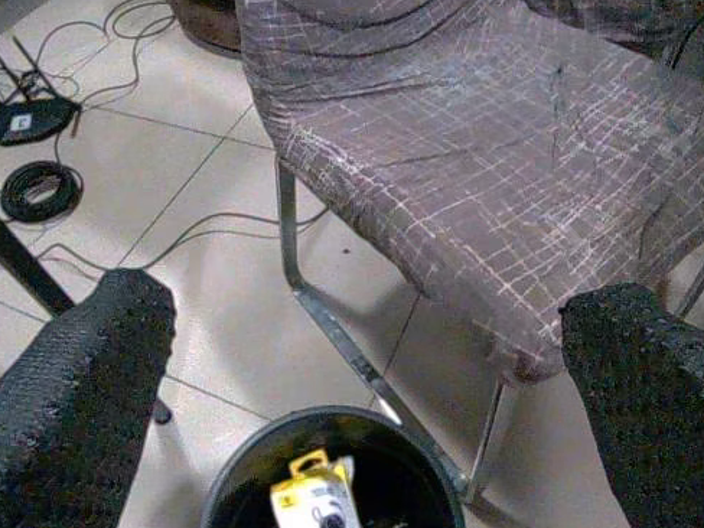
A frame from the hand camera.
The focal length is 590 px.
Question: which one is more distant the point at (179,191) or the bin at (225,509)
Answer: The point at (179,191)

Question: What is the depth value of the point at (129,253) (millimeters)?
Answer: Approximately 1070 millimeters

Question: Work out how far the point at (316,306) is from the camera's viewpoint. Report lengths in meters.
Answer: Approximately 0.961 meters

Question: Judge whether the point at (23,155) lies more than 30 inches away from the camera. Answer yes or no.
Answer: Yes

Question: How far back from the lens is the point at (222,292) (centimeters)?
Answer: Approximately 99.8 centimeters

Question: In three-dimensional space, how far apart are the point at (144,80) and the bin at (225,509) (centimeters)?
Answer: Approximately 112.3 centimeters

